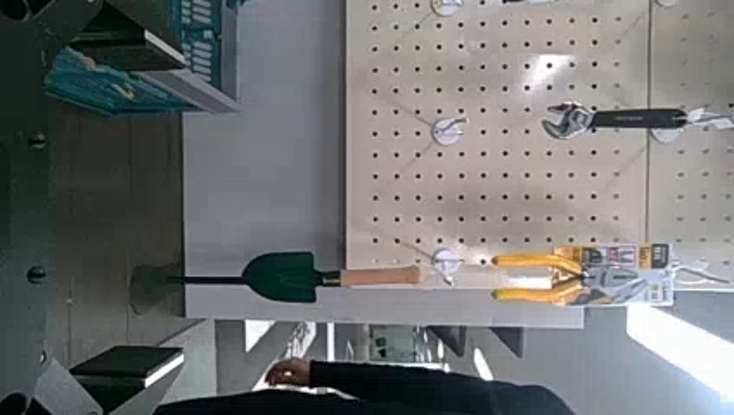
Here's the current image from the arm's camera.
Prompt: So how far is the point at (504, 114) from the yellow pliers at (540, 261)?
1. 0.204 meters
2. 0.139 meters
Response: 1.

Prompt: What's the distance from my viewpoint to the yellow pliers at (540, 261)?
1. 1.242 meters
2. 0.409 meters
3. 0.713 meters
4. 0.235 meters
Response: 2.

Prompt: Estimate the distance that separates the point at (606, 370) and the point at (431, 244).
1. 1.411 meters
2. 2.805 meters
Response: 2.

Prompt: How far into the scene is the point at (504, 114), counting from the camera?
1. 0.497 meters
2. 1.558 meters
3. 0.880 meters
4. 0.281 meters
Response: 1.

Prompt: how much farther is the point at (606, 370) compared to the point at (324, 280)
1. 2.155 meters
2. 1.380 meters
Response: 1.

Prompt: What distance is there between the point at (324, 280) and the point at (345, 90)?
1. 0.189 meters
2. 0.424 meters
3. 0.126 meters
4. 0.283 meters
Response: 4.

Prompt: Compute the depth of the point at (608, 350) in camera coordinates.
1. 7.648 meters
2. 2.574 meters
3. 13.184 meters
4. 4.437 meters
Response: 2.

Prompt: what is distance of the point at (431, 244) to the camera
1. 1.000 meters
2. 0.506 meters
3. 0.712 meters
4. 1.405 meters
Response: 2.

